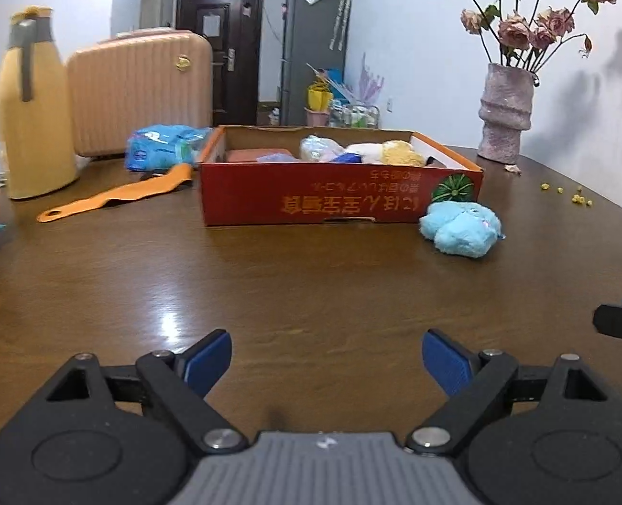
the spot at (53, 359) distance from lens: 190mm
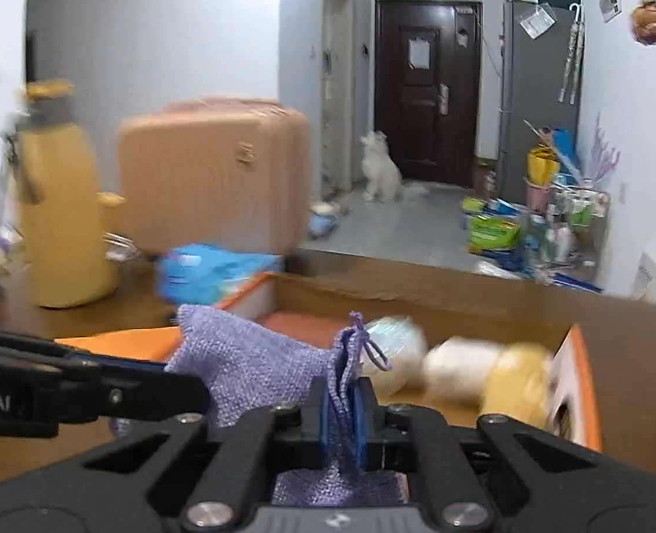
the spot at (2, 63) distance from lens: 1887mm
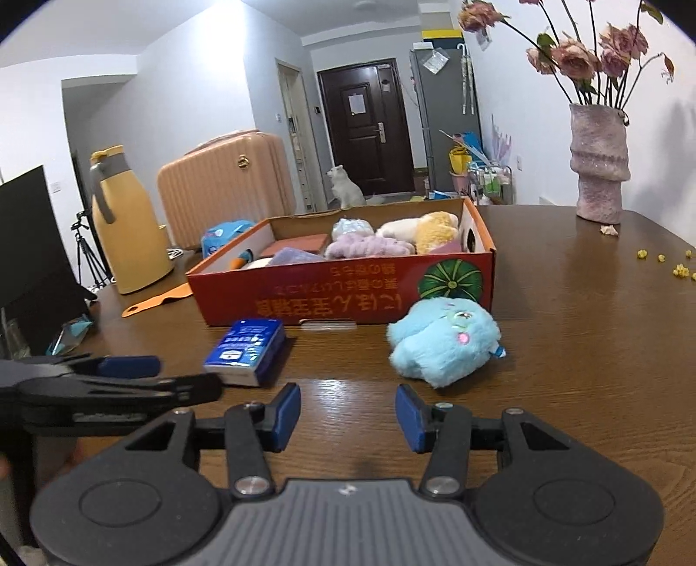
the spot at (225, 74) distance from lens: 2147mm
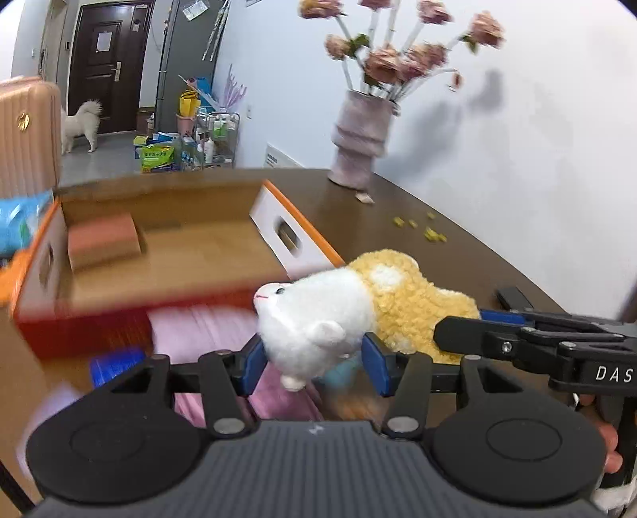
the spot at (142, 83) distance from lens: 3118mm
